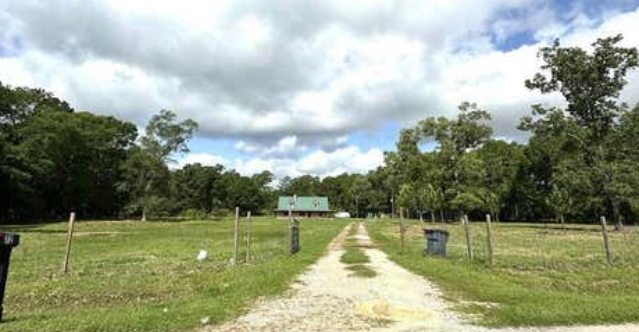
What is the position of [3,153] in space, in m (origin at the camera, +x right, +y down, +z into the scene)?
(-35.60, -1.39, 41.70)

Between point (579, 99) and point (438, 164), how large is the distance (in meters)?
17.3

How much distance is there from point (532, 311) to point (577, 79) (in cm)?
3531

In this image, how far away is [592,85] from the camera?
34.8m

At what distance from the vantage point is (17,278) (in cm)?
943

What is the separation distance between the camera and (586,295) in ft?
27.9

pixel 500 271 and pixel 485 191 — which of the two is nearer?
pixel 500 271

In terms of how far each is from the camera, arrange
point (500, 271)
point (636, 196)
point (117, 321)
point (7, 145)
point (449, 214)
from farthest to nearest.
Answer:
point (449, 214)
point (7, 145)
point (636, 196)
point (500, 271)
point (117, 321)

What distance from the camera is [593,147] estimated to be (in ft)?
116

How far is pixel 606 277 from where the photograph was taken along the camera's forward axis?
1064 centimetres

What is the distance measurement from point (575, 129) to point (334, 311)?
36277 millimetres

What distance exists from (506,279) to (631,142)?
33.2 metres

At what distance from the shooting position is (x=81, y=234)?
96.4 ft

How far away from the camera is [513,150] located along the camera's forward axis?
7704 centimetres

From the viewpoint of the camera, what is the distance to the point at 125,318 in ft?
19.1

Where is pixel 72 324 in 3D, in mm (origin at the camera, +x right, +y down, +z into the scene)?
(-3635, 2329, 5577)

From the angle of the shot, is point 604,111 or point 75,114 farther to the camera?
point 75,114

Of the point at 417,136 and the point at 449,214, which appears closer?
the point at 417,136

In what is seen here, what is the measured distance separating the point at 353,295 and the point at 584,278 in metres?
6.53

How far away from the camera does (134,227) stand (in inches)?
1596

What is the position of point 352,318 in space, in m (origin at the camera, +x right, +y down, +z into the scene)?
(0.50, 2.42, 6.28)

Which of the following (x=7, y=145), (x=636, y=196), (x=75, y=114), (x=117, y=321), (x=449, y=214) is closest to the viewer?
(x=117, y=321)

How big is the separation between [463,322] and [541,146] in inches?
1543
